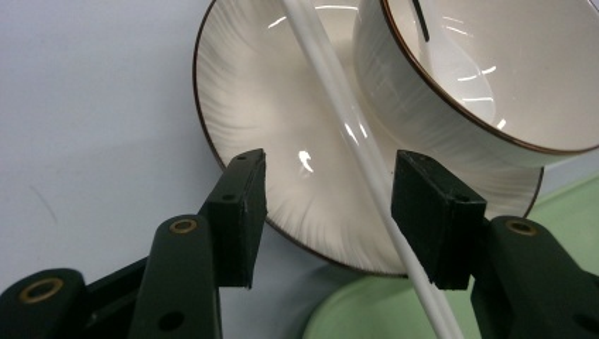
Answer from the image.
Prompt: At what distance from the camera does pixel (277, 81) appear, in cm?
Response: It's 16.6 cm away.

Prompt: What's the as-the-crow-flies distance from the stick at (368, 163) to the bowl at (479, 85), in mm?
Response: I get 78 mm.

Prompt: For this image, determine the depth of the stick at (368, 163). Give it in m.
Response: 0.150 m from the camera.

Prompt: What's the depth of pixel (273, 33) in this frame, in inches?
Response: Close to 6.7 in.

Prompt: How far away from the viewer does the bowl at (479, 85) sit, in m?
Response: 0.165 m or so.

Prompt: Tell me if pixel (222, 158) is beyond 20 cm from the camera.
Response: no

